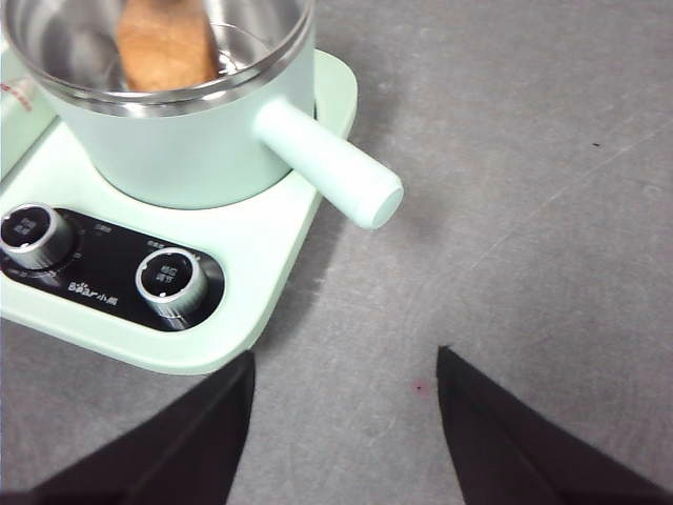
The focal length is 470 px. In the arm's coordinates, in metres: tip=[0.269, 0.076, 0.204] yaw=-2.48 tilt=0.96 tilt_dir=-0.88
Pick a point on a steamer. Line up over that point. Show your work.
Steamer: at (189, 147)
Where the gripper would land: (354, 479)
Gap right in the picture ~ -0.084 m
Gap up in the picture ~ 0.138 m
Picture right, in the arm's axes = (cos(yaw), sin(yaw)) = (cos(-2.48), sin(-2.48)) = (-0.789, -0.614)
Picture up, in the arm's axes = (-sin(yaw), cos(yaw)) = (0.614, -0.789)
Move = gap right * picture right + gap up * picture up = -0.084 * (-0.789, -0.614) + 0.138 * (0.614, -0.789) = (0.151, -0.057) m
Goal = tip + move = (0.269, 0.076) + (0.151, -0.057) = (0.420, 0.019) m
Distance to move = sqrt(0.151**2 + (-0.057)**2) = 0.161 m
Lined up before the move (within 0.02 m)? 0.161 >= 0.02, so no
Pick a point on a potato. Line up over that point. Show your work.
Potato: at (164, 47)
Where the gripper would land: (354, 479)
Gap right in the picture ~ -0.096 m
Gap up in the picture ~ 0.178 m
Picture right, in the arm's axes = (cos(yaw), sin(yaw)) = (cos(-2.48), sin(-2.48)) = (-0.789, -0.614)
Picture up, in the arm's axes = (-sin(yaw), cos(yaw)) = (0.614, -0.789)
Move = gap right * picture right + gap up * picture up = -0.096 * (-0.789, -0.614) + 0.178 * (0.614, -0.789) = (0.185, -0.081) m
Goal = tip + move = (0.269, 0.076) + (0.185, -0.081) = (0.454, -0.005) m
Distance to move = sqrt(0.185**2 + (-0.081)**2) = 0.202 m
Lined up before the move (within 0.02 m)? 0.202 >= 0.02, so no
